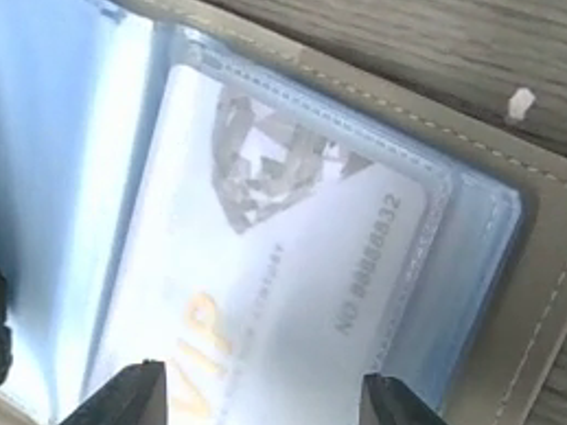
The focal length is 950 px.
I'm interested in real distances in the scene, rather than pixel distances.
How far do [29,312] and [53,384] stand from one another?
0.053 feet

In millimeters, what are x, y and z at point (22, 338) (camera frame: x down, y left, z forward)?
(27, 56, 202)

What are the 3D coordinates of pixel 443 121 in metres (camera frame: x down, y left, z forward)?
(-0.014, -0.026, 0.155)

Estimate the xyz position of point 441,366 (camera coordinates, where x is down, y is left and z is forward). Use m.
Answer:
(0.026, -0.026, 0.157)

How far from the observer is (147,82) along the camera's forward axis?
0.562 feet

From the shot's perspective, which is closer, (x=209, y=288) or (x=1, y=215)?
(x=209, y=288)

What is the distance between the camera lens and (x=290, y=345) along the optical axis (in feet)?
0.538

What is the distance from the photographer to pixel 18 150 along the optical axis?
0.190 m

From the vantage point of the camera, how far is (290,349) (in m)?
0.164

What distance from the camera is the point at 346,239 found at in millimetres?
156

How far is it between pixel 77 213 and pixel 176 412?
4.3 cm

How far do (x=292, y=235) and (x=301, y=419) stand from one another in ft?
0.108

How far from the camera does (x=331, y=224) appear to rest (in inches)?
6.17

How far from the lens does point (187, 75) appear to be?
16.7 centimetres

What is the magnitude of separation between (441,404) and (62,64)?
94 mm

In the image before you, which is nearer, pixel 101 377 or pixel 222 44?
pixel 222 44

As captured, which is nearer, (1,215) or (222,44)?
(222,44)

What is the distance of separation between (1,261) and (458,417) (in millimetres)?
101

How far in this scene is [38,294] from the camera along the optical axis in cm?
19.5

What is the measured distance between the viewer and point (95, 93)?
17.7cm
